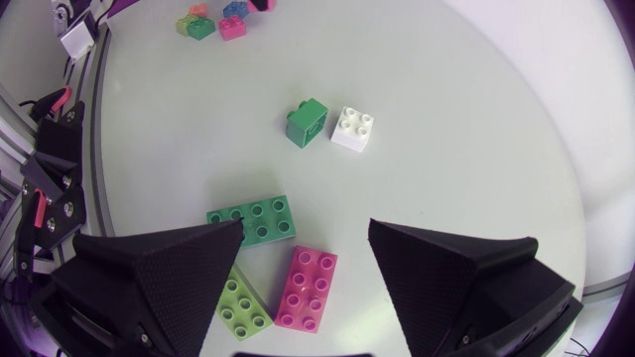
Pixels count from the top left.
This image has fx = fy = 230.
The depth of the surface at (477,222) is 19.6 cm.
The long pink brick at (309,289) appears at a camera distance of 14.2 cm.
The camera is separated from the long lime brick at (243,306) by 13.1 cm.
As far as I can tell, the white brick at (352,130) is 19.7 cm from the camera.
The lone green brick at (306,122) has a depth from the camera of 18.2 cm.
The depth of the long green brick at (253,220) is 15.7 cm.
